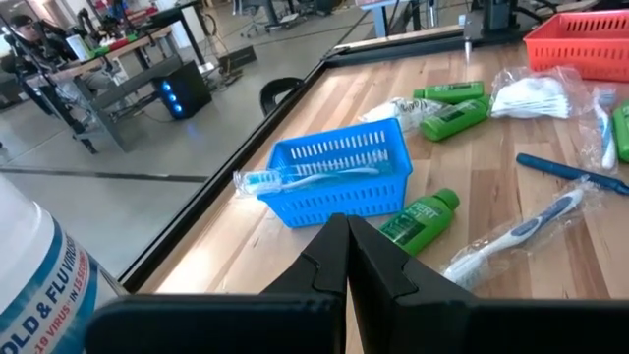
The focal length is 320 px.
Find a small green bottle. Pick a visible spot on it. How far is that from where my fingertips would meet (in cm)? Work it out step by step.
Where the fingertips would meet: at (346, 235), depth ≈ 11.0 cm
Small green bottle: at (414, 227), depth ≈ 27.9 cm
Ahead = object depth - fingertip depth = 27.9 - 11.0 = 16.9 cm
Right of the fingertips ≈ 7.6 cm
Down from the fingertips ≈ 2.3 cm
Distance = √(ahead² + right² + down²) = √(16.9² + 7.6² + 2.3²) = 18.7 cm
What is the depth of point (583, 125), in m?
0.349
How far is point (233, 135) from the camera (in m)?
2.691
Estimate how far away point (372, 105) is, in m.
0.547
